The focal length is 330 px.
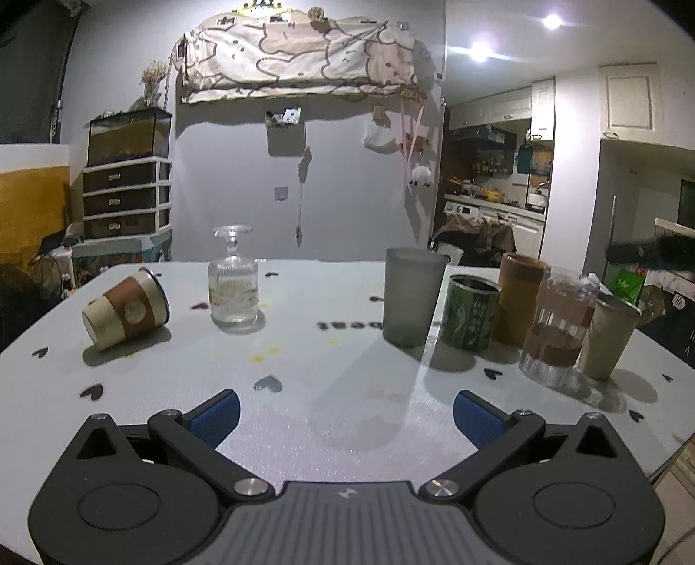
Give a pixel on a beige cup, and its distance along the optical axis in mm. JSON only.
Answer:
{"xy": [610, 339], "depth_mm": 315}

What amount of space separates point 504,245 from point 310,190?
949 millimetres

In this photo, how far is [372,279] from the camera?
25.58 inches

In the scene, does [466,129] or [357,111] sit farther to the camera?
[466,129]

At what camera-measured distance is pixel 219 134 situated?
1.072m

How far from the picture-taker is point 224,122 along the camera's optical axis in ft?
3.449

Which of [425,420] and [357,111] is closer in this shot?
[425,420]

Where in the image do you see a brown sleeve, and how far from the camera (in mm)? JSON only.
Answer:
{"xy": [126, 314], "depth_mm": 324}

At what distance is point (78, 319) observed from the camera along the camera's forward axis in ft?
1.264

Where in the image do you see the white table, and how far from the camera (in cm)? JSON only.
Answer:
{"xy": [326, 391], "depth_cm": 30.9}

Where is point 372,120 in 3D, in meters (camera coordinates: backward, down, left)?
(-1.150, -0.807, -0.108)

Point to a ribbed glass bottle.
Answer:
(233,285)

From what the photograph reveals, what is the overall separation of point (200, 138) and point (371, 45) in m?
0.801

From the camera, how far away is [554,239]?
1.784 m

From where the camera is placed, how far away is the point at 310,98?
107.1 cm

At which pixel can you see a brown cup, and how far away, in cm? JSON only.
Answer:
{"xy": [518, 300], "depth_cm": 39.9}

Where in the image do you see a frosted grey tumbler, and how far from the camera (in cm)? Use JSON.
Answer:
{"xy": [410, 302], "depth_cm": 37.9}

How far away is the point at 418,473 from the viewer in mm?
220

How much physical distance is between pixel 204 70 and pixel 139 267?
888mm

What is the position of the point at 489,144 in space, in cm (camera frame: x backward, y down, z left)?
(-273.9, -176.2, -146.8)

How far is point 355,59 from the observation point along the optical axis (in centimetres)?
99.8

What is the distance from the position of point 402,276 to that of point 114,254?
102.3cm

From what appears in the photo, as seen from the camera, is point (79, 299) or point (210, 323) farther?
point (79, 299)
